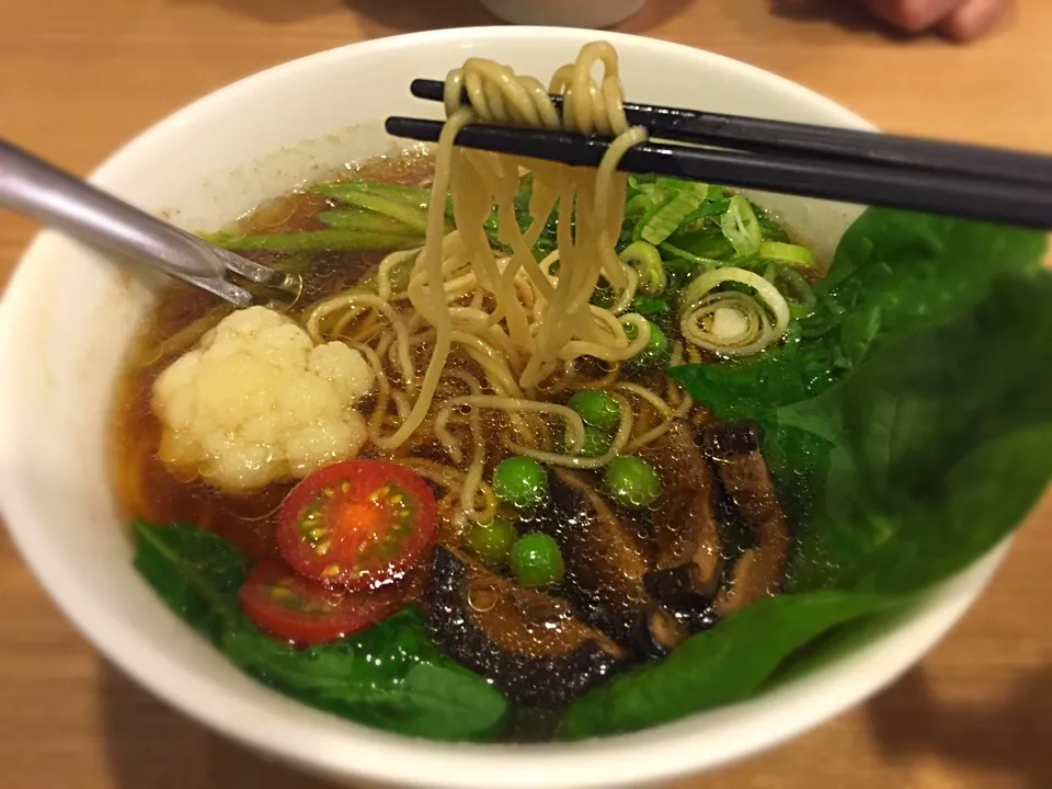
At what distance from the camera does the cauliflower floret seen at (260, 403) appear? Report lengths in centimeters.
24.8 centimeters
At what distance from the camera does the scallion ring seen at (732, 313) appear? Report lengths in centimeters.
27.0 centimeters
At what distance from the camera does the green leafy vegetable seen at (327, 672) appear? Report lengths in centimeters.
20.4 centimeters
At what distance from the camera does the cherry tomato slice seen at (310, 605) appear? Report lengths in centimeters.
22.0 centimeters
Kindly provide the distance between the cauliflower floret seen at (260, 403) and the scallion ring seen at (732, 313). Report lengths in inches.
4.0 inches
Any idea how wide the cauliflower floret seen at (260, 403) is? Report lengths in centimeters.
4.3 centimeters
